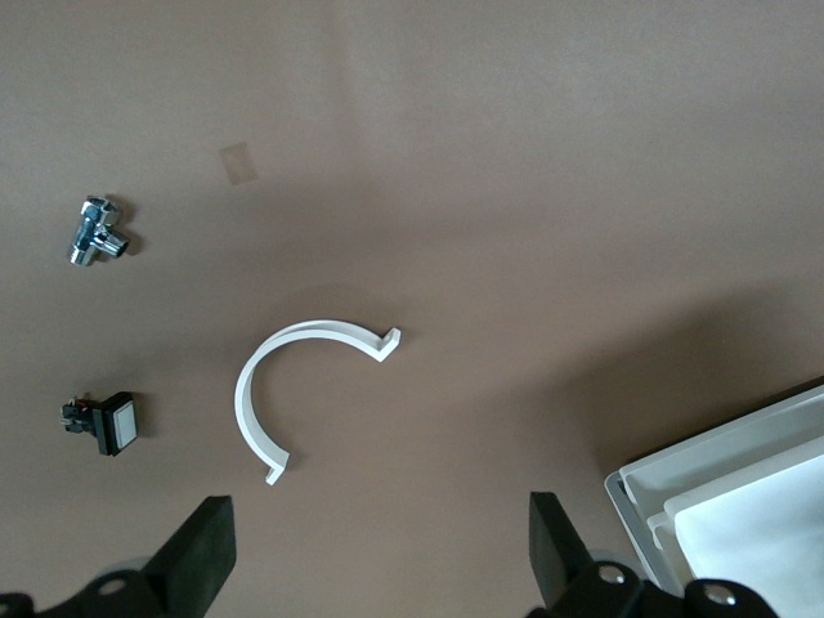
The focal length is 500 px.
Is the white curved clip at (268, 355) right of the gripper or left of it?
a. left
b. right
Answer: a
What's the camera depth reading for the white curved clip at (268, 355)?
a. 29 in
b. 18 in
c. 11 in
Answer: b
